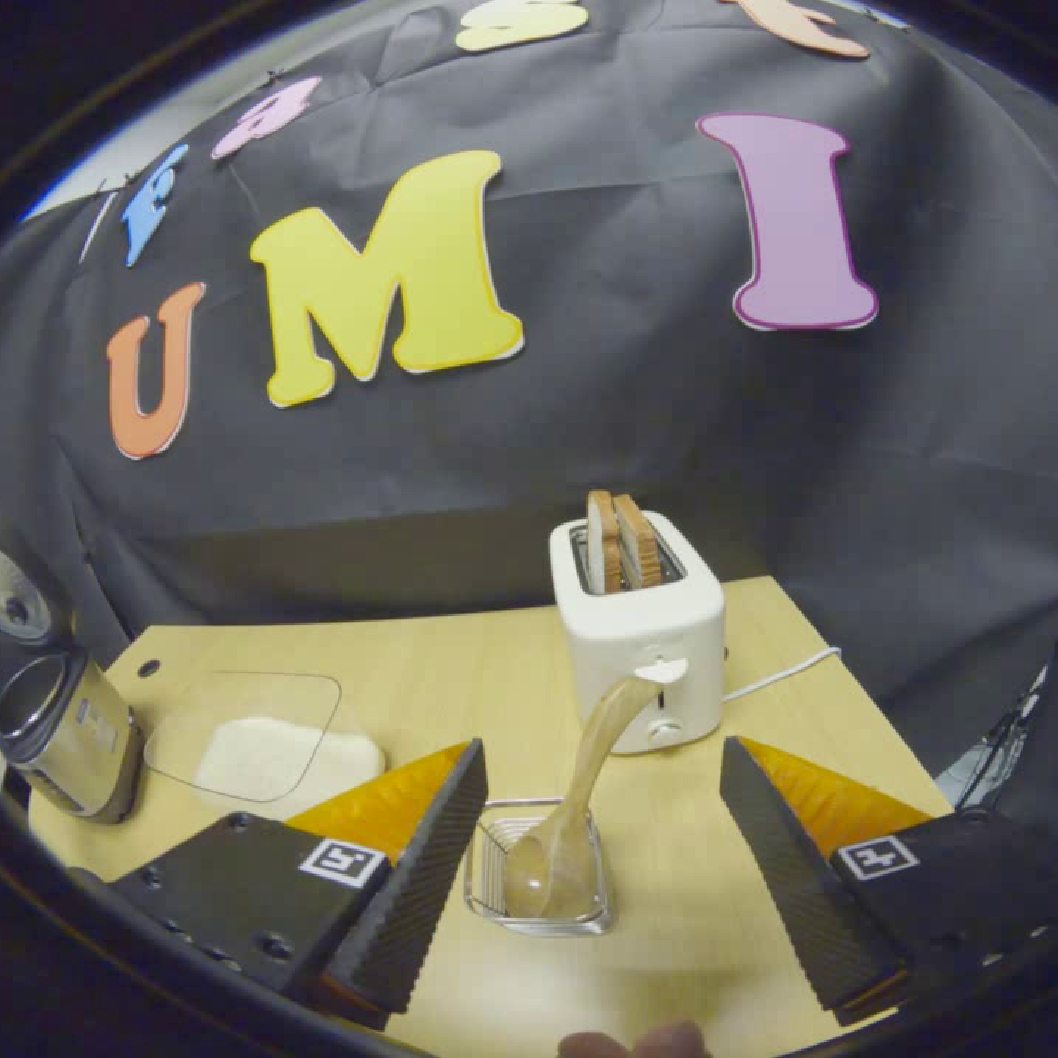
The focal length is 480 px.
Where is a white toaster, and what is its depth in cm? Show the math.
Pixel: (642, 647)
Endpoints: (567, 639), (726, 607)
Size in the image = √((726 - 567)² + (639 - 607)²) = 162 px
Actual size ≈ 10.9 cm
Depth = focal length × actual size / size in the image = 480 × 10.9 / 162 = 32.3 cm
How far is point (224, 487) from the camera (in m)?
0.547
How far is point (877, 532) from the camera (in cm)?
50.2
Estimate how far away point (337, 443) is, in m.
0.503
